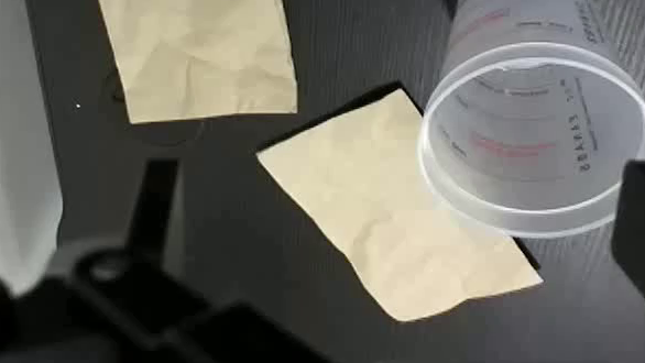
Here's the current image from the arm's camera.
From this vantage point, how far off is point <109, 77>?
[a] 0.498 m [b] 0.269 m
a

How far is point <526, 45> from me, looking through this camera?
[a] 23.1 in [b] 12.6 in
b

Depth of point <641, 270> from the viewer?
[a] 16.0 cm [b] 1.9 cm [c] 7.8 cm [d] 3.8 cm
a

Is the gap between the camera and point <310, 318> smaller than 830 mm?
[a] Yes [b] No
a

